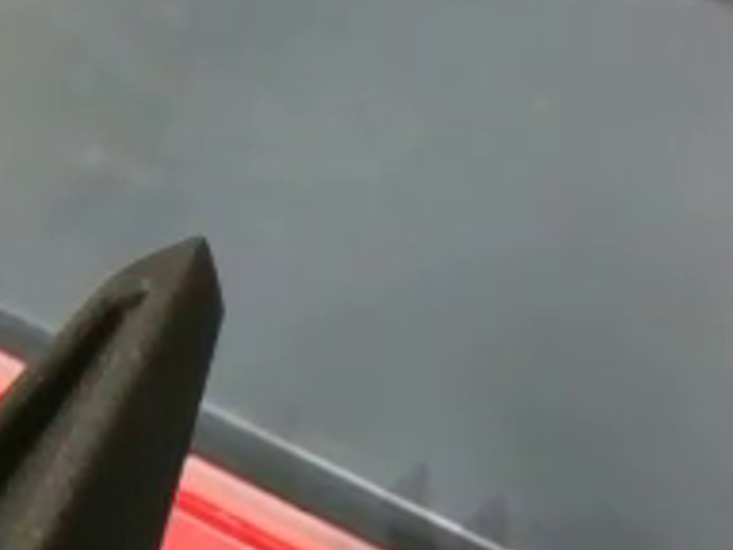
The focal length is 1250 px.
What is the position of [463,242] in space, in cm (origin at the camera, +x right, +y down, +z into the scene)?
(1.8, -0.6, 23.2)

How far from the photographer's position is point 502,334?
0.720ft

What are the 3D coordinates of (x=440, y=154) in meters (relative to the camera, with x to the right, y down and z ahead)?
(0.015, -0.023, 0.245)

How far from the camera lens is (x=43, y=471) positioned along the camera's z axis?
0.096 metres

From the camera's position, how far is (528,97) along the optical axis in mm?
253

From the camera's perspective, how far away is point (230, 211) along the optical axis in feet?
0.783

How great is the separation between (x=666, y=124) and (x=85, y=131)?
111 mm

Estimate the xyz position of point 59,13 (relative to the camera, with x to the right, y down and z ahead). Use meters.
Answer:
(-0.060, -0.053, 0.273)

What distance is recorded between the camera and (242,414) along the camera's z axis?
213mm

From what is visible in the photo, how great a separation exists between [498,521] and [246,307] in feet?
0.198

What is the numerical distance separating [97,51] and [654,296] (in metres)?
0.122

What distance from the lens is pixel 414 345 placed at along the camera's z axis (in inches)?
8.62

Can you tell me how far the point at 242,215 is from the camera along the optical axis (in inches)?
9.37

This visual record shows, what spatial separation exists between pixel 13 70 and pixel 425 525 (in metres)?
0.128

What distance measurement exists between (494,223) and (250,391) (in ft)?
0.179

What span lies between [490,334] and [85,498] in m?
0.131

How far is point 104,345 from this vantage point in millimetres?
111

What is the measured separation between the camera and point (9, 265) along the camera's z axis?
234mm
